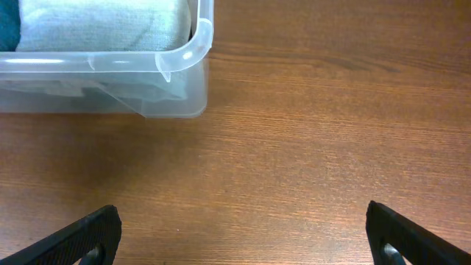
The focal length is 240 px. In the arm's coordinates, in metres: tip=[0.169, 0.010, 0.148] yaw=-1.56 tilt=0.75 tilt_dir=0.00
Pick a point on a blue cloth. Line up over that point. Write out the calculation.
Blue cloth: at (12, 25)
Where the gripper would land: (233, 215)
Offset right in the picture: about -0.188 m
Offset up in the picture: about 0.152 m
Picture right, in the arm's axes = (cos(yaw), sin(yaw)) = (cos(-1.56), sin(-1.56)) = (0.011, -1.000)
Picture up, in the arm's axes = (-sin(yaw), cos(yaw)) = (1.000, 0.011)
Move = offset right * picture right + offset up * picture up = -0.188 * (0.011, -1.000) + 0.152 * (1.000, 0.011) = (0.150, 0.190) m
Target = tip + move = (0.169, 0.010) + (0.150, 0.190) = (0.319, 0.200) m
Length of the move = sqrt(0.150^2 + 0.190^2) = 0.242 m
Lined up before moving (within 0.02 m)? 0.242 >= 0.02, so no
